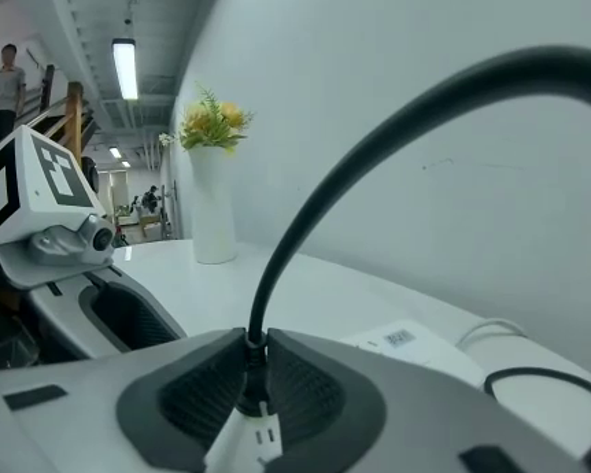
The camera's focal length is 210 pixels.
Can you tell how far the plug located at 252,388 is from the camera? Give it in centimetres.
11.5cm
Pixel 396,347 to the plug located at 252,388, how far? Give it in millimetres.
121mm
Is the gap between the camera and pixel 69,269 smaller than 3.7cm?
No
